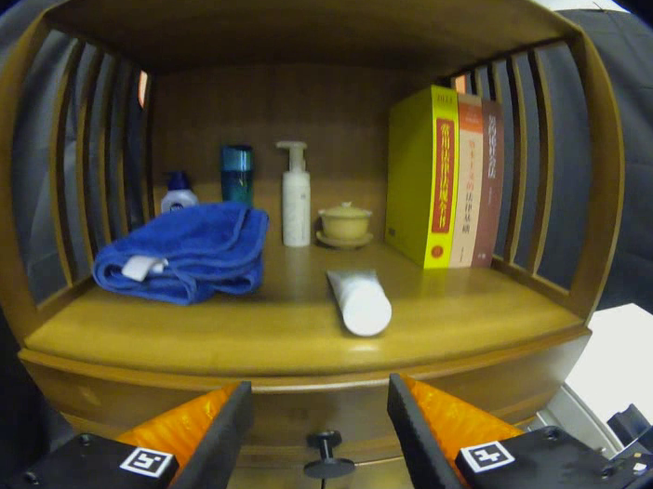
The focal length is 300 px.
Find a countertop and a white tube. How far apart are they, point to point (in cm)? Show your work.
Countertop: pixel (273, 329), depth ≈ 23.8 cm
White tube: pixel (359, 302), depth ≈ 22.2 cm
Gap in the image plane ≈ 7.2 cm
Depth gap = 23.8 − 22.2 = 1.6 cm
Distance = √(gap in the image plane² + depth gap²) = √(7.2² + 1.6²) = 7.4 cm
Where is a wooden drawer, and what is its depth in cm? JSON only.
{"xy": [312, 413], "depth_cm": 18.3}
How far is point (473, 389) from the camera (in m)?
0.199
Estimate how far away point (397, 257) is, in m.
0.438
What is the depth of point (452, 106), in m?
0.309
